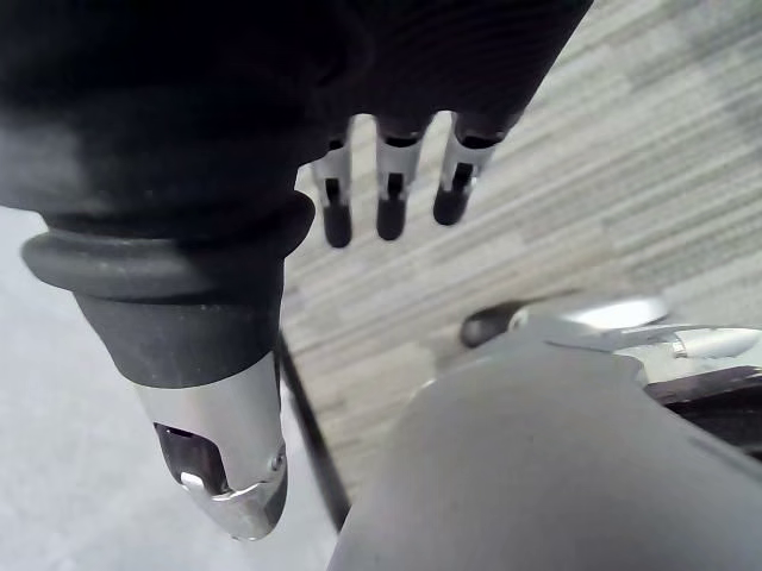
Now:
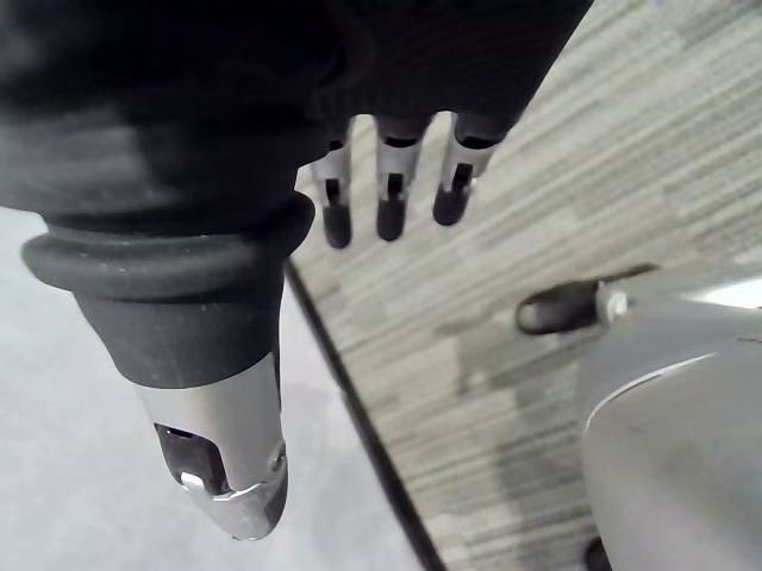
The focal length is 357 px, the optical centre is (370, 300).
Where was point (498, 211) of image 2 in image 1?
[452, 228]
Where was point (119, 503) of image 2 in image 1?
[30, 483]
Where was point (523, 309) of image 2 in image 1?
[468, 324]
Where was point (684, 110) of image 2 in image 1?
[626, 149]
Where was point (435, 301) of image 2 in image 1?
[388, 310]
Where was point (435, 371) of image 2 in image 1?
[382, 379]
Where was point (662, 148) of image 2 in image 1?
[604, 183]
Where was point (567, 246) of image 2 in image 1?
[512, 268]
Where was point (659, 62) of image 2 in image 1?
[607, 103]
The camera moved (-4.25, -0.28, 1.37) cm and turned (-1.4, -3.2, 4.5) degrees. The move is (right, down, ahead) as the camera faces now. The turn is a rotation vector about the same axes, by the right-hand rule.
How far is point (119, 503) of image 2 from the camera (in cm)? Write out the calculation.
Match in image 1: (30, 483)
Lens distortion: too large to triangulate
Estimated depth ≈ 28.0 cm
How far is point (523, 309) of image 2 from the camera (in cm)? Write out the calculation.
Match in image 1: (468, 324)
Lens distortion: small
Corrected for the turn = (468, 324) rotated by (1.4, 3.2, -4.5) degrees = (491, 307)
Shift in x = 491 - 523 = -32 px
Pixels from centre = 491 - 370 = 121 px
Depth = (focal length × move right - pixels from centre × move ahead) / shift = (357 × (-4.25) - 121 × 1.37) / (-32) = (-1517.25 - 165.77) / (-32) = -1683.02 / (-32) = 52.6 cm
